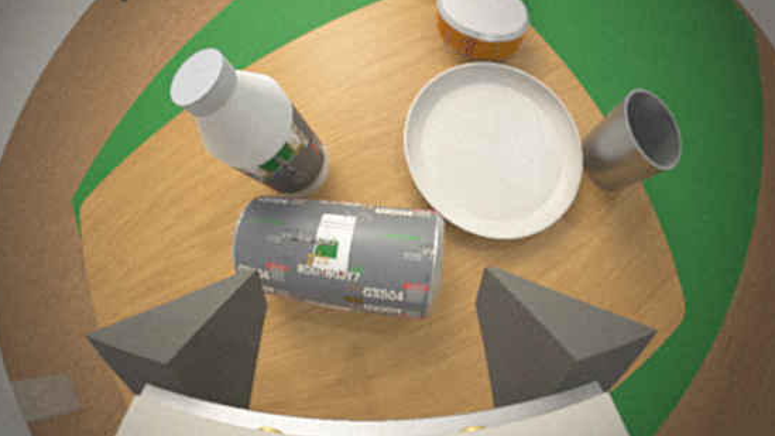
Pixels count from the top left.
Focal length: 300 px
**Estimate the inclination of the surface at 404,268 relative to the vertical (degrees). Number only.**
85

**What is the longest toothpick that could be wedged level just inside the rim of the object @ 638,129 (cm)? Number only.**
5.6

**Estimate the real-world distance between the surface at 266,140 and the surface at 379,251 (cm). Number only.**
8.0

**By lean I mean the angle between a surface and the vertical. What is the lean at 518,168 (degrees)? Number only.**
90

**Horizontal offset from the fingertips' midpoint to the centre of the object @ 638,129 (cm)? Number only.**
20.7

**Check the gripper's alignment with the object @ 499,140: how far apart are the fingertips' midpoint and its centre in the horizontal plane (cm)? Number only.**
12.4

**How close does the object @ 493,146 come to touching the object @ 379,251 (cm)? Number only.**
0.7

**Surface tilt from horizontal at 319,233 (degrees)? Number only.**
18

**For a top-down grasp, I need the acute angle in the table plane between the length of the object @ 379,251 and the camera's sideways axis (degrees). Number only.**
6

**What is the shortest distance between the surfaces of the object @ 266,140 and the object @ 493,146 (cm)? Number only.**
5.9

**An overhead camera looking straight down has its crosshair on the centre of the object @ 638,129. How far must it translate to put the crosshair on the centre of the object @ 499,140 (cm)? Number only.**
10.8

